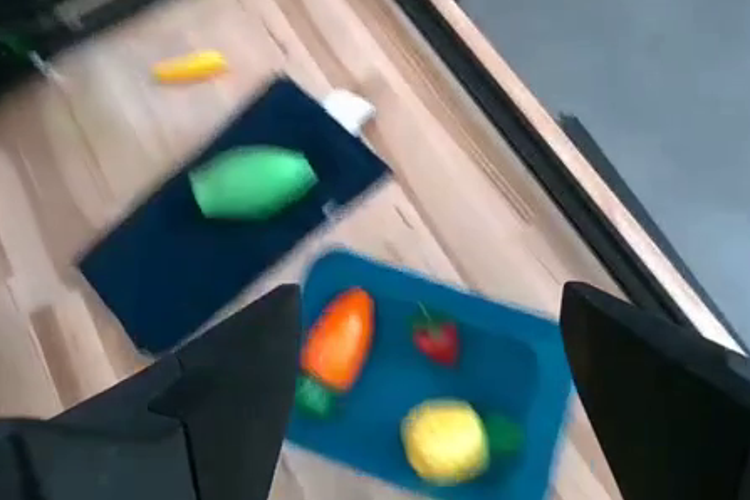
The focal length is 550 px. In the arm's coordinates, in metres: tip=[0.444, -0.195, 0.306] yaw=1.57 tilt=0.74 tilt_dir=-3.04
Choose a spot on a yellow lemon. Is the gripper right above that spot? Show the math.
Yellow lemon: at (447, 438)
Where the gripper would land: (437, 393)
Offset right in the image ~ 0.006 m
Offset up in the image ~ -0.030 m
Image right, in the arm's axes = (cos(yaw), sin(yaw)) = (cos(1.57), sin(1.57)) = (0.001, 1.000)
Image up, in the arm's axes = (-sin(yaw), cos(yaw)) = (-1.000, 0.001)
Move = offset right * image right + offset up * image up = 0.006 * (0.001, 1.000) + (-0.030) * (-1.000, 0.001) = (0.030, 0.006) m
New position = tip + move = (0.444, -0.195) + (0.030, 0.006) = (0.474, -0.189) m
Length of the move = sqrt(0.030**2 + 0.006**2) = 0.031 m
Lined up (within 0.02 m)? 0.031 >= 0.02, so no
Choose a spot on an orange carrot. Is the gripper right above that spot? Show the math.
Orange carrot: at (336, 336)
Where the gripper would land: (437, 393)
Offset right in the image ~ -0.069 m
Offset up in the image ~ 0.035 m
Image right, in the arm's axes = (cos(yaw), sin(yaw)) = (cos(1.57), sin(1.57)) = (0.001, 1.000)
Image up, in the arm's axes = (-sin(yaw), cos(yaw)) = (-1.000, 0.001)
Move = offset right * image right + offset up * image up = -0.069 * (0.001, 1.000) + 0.035 * (-1.000, 0.001) = (-0.035, -0.069) m
New position = tip + move = (0.444, -0.195) + (-0.035, -0.069) = (0.409, -0.264) m
Length of the move = sqrt((-0.035)**2 + (-0.069)**2) = 0.077 m
Lined up (within 0.02 m)? 0.077 >= 0.02, so no
